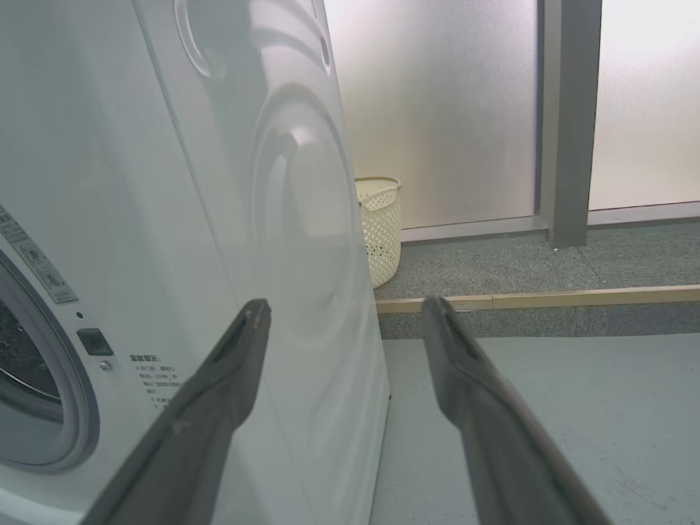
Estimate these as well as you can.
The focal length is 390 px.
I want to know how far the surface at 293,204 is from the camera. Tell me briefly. Looks like 15.0 inches.
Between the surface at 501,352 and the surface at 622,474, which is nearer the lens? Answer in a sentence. The surface at 622,474 is in front.
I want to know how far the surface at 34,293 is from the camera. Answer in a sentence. I'd estimate 10.6 inches.
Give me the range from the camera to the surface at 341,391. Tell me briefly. Roughly 19.6 inches.
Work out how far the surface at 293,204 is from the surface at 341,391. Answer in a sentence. The distance is about 10.0 inches.
